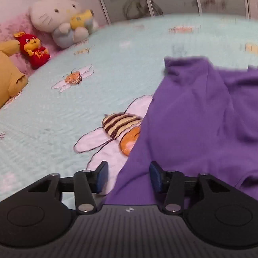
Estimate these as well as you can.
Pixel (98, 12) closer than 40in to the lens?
No.

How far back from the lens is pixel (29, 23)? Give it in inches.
30.6in.

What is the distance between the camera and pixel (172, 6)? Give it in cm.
135.9cm.

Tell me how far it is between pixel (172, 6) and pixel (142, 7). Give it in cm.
41.6cm.

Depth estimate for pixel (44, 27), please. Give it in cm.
82.0cm.

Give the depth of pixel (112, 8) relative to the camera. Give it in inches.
62.3in.

